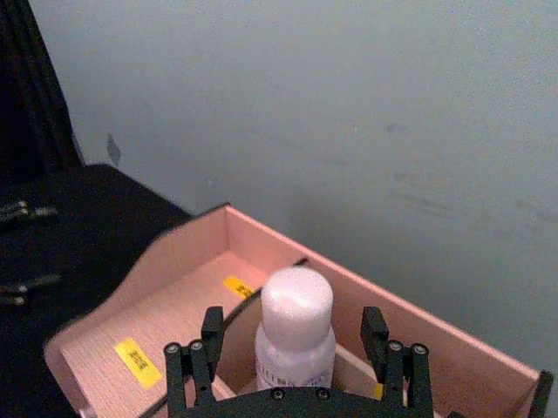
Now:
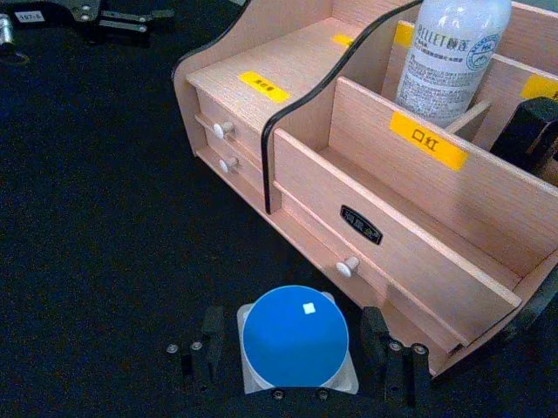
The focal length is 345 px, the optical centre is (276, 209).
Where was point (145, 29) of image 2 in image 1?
[23, 300]
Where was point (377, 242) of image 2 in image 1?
out of view
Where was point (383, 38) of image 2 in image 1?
[249, 318]
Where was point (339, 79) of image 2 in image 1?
hidden
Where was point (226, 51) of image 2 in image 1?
[109, 312]
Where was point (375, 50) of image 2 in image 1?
[243, 328]
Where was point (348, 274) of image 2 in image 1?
out of view
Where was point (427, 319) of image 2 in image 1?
out of view
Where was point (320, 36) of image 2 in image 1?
[212, 278]
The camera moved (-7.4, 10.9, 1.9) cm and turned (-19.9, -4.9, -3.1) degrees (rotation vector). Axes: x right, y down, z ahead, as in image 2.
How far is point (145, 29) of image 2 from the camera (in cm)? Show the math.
In image 1: (23, 300)
Lens distortion: small
With the camera's turn undone = (23, 300) rotated by (19.9, 4.9, 3.1) degrees = (70, 165)
Parallax in y = 165 - 29 = 136 px
Pixels from centre = 165 - 209 = -44 px
Depth = (focal length * move down - pixels from centre * move ahead) / parallax = (345 * 10.9 - (-44) * 1.9) / 136 = (3760.5 - (-83.6)) / 136 = 3844.1 / 136 = 28.3 cm
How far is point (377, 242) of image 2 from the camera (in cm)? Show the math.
In image 1: out of view, so can't triangulate
Estimated depth: about 19.4 cm
